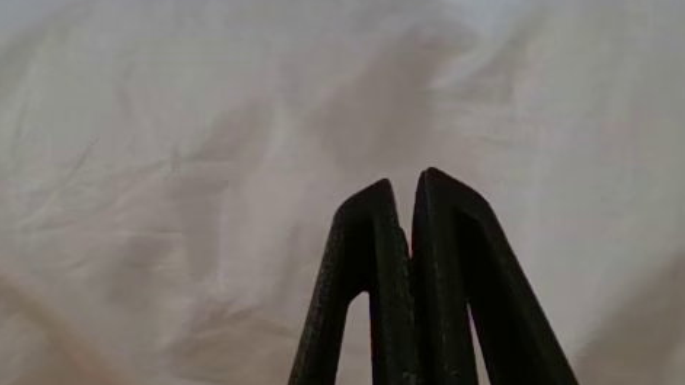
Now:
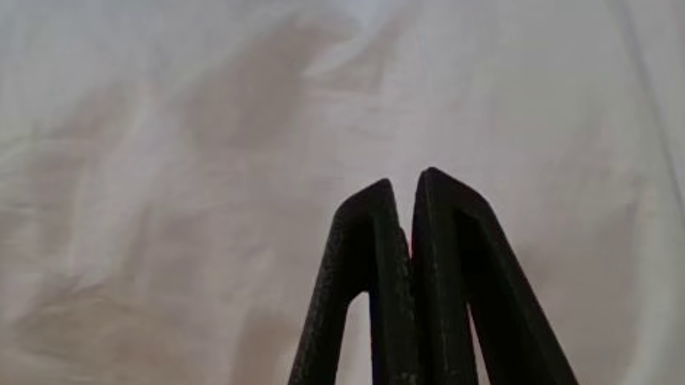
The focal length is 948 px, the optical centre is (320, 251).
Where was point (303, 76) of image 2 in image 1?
[431, 89]
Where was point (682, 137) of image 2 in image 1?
out of view
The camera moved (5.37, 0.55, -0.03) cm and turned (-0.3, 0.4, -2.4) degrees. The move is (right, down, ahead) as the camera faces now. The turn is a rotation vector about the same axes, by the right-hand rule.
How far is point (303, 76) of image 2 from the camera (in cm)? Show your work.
In image 1: (431, 89)
Lens distortion: small
With the camera's turn undone = (431, 89) rotated by (0.3, -0.4, 2.4) degrees = (431, 89)
Shift in x = 431 − 303 = 128 px
Pixels from centre = 431 − 320 = 111 px
Depth = (focal length × move right − pixels from centre × move ahead) ÷ shift = (948 × 5.37 − 111 × (-0.03)) ÷ 128 = (5090.76 − (-3.33)) ÷ 128 = 5094.09 ÷ 128 = 39.8 cm
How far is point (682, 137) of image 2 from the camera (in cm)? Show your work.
In image 1: out of view, so can't triangulate
Depth by eye ≈ 33.0 cm
